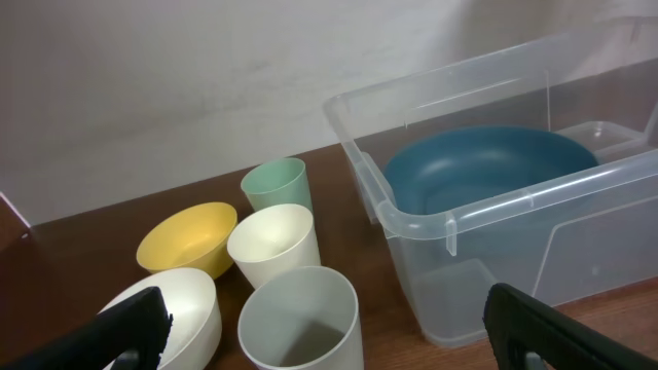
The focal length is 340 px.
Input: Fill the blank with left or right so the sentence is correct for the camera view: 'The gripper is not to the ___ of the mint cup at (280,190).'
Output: left
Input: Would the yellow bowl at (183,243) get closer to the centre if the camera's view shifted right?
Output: no
